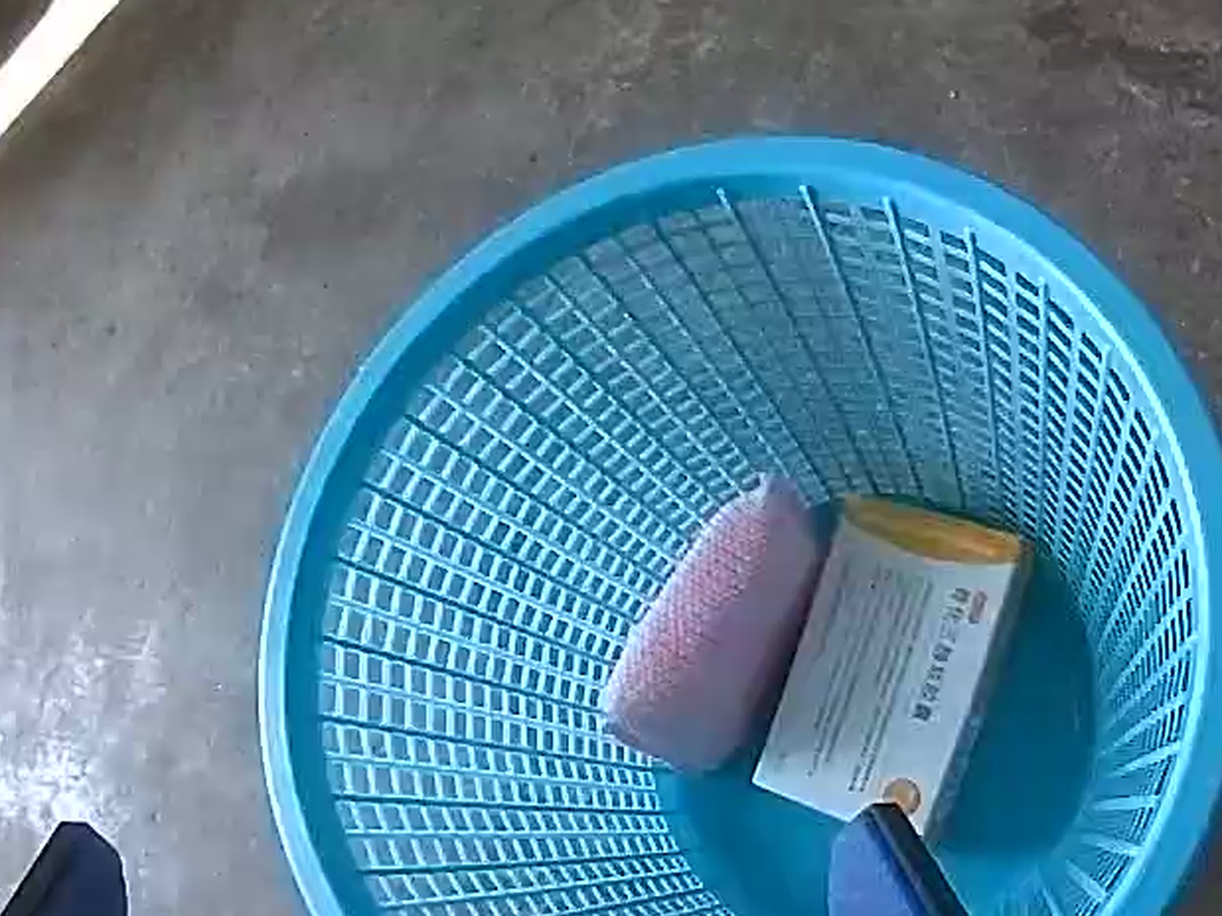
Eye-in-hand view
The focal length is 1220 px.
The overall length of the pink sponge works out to 0.11 meters.
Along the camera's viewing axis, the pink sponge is 0.42 meters out.
